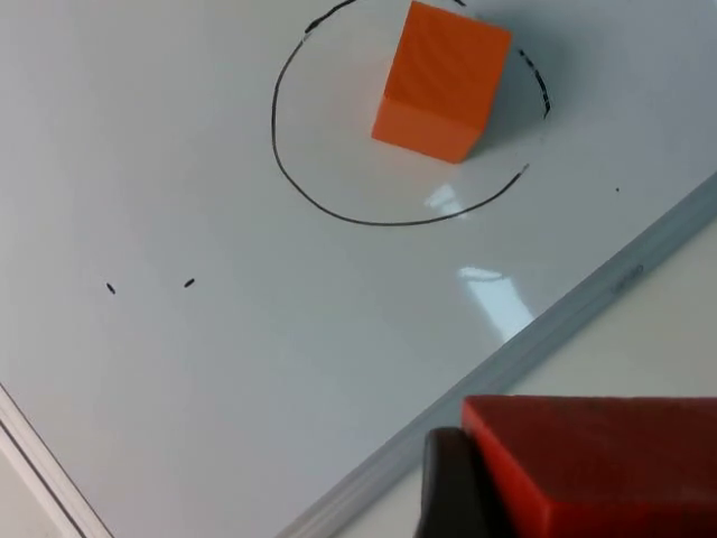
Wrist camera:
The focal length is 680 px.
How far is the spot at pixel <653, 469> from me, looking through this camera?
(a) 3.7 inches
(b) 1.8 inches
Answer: (a) 3.7 inches
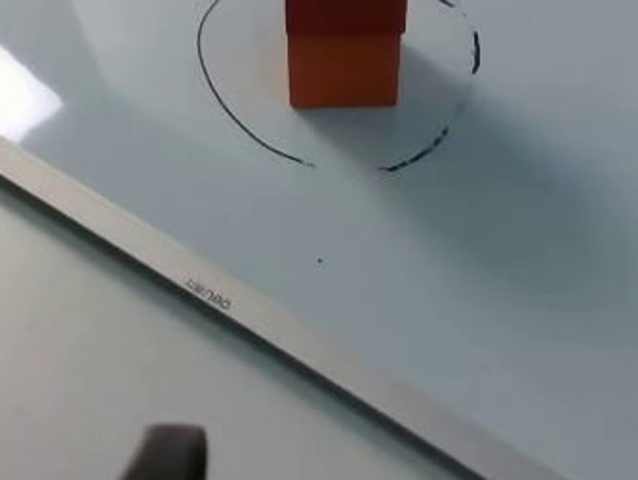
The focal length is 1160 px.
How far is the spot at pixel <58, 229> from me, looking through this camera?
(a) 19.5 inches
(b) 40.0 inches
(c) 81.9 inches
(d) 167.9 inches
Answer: (a) 19.5 inches
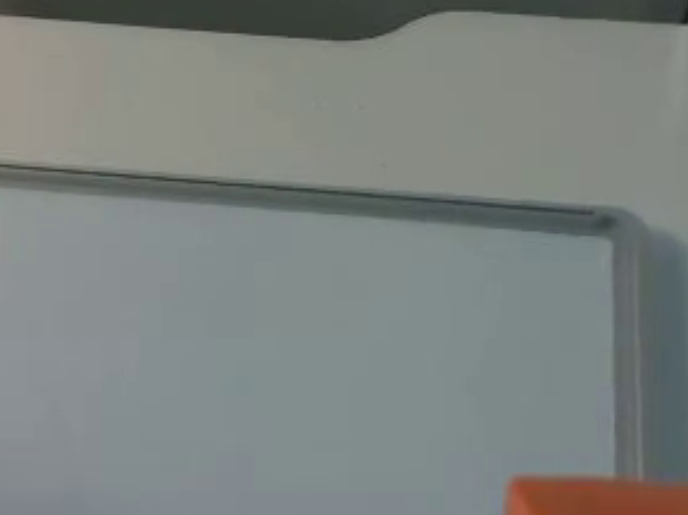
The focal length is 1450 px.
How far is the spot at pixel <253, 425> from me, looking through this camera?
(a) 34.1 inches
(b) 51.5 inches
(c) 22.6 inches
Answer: (c) 22.6 inches
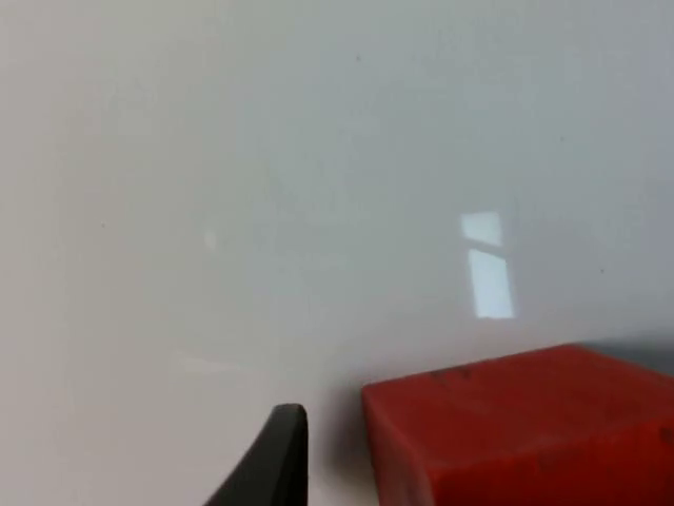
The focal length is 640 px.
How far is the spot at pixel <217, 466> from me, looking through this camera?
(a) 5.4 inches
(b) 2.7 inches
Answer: (a) 5.4 inches
